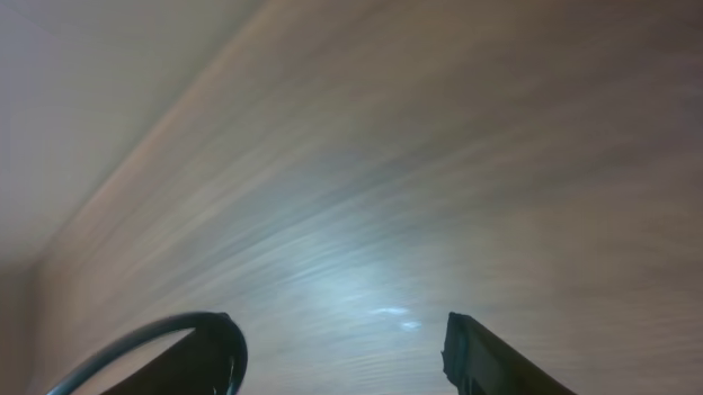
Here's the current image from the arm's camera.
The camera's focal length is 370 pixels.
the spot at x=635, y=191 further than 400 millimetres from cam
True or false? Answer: false
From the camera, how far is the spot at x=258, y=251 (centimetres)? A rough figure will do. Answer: about 34 centimetres
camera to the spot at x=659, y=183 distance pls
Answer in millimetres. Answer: about 171 millimetres
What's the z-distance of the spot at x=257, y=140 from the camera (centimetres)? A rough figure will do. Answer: about 36 centimetres
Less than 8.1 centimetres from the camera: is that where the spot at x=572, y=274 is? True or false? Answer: false
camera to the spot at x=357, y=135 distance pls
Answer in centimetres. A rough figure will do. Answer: about 28 centimetres
